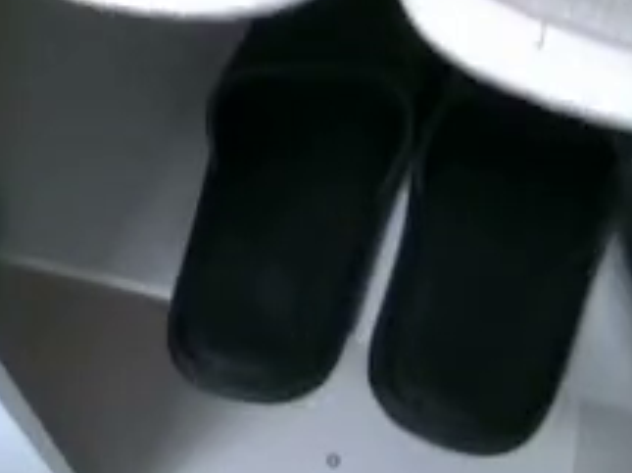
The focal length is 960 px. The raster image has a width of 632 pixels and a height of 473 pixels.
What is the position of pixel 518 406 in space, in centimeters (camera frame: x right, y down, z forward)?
(8.2, 7.0, 40.5)

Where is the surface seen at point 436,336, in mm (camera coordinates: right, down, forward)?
(50, 43, 416)

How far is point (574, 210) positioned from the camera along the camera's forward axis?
426mm

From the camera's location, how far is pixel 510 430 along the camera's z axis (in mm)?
404

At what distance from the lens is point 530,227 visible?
1.402 feet

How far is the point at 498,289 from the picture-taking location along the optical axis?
1.382 feet

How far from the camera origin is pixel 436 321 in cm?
41.8

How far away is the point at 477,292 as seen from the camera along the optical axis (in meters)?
0.421

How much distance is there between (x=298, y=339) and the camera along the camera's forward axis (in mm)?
404

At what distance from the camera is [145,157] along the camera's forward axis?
0.468 meters

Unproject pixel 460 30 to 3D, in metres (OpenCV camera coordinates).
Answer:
(0.029, -0.043, 0.203)

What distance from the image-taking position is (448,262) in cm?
42.6
